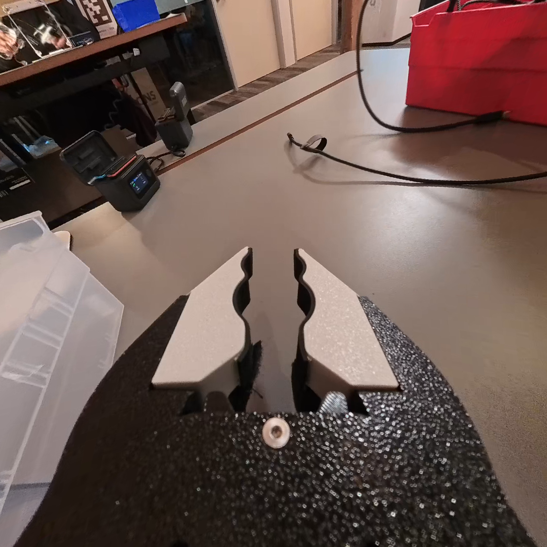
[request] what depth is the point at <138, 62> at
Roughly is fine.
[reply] 121 cm
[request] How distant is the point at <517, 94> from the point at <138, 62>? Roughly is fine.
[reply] 164 cm
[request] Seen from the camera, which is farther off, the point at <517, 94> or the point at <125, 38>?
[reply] the point at <125, 38>
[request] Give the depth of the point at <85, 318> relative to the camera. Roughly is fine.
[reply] 17 cm
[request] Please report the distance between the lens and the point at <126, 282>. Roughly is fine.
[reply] 25 cm
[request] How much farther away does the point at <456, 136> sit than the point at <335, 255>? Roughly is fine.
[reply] 8 cm
